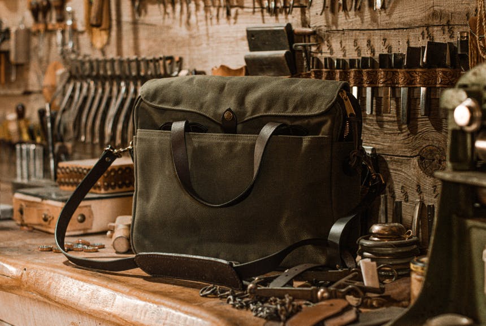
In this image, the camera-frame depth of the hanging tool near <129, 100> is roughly 2.69 m.
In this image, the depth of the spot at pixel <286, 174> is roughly 1.87 m.
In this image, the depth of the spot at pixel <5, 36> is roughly 3.29 m.
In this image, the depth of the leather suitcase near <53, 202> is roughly 2.34 m.
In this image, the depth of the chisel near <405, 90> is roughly 2.05 m.
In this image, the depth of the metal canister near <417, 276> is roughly 1.67 m.
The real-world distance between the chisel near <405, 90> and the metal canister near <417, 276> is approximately 0.51 m.
